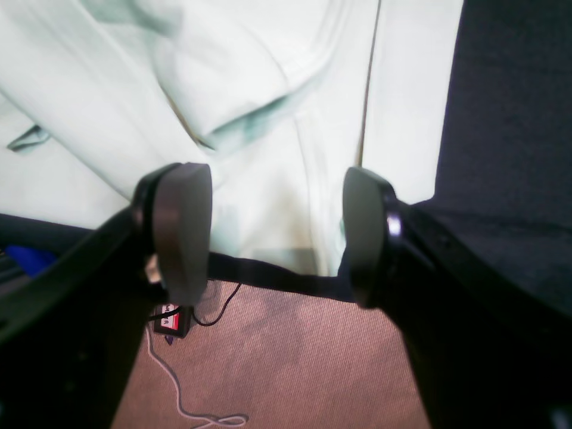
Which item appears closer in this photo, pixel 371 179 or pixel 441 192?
pixel 371 179

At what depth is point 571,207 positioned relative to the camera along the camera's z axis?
188 mm

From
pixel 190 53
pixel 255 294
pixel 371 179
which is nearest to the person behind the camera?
pixel 371 179

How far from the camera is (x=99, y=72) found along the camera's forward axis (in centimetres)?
15.7

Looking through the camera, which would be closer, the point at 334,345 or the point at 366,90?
the point at 366,90

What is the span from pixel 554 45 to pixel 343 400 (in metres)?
1.072

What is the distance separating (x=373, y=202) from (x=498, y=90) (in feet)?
0.461

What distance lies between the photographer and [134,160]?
0.162 m

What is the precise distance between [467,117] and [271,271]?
139 millimetres

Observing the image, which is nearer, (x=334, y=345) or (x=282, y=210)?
(x=282, y=210)

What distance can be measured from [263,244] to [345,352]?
0.907 meters

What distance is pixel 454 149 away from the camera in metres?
0.183

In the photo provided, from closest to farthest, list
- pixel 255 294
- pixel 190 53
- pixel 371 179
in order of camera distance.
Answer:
1. pixel 371 179
2. pixel 190 53
3. pixel 255 294

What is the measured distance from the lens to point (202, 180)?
0.106 metres

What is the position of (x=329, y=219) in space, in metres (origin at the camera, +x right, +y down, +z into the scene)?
(0.025, 0.003, 0.187)

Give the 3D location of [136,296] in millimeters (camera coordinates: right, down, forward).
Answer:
(-38, 21, 81)

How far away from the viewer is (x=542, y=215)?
189 millimetres

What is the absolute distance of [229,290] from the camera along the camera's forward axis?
95.1 centimetres

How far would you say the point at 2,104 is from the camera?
0.175 m

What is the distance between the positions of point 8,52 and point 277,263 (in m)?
0.175

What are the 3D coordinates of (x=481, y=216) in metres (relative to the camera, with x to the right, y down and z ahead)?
(0.111, 0.001, 0.190)

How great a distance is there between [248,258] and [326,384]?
96.1cm

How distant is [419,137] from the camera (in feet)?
0.594
